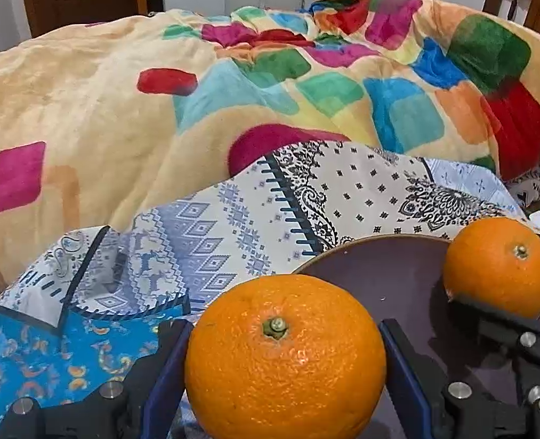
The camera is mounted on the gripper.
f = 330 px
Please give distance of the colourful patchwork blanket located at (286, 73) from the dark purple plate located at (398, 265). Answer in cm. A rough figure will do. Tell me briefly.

The distance is about 37 cm.

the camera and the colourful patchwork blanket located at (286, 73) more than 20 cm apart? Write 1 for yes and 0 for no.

1

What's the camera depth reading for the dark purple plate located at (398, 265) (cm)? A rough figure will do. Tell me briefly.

18 cm from the camera.

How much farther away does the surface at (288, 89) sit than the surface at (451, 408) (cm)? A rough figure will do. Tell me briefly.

Depth difference is 35 cm.

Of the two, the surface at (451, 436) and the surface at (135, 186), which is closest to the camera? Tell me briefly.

I'd say the surface at (451, 436).

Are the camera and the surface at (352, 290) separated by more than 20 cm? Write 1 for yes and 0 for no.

0

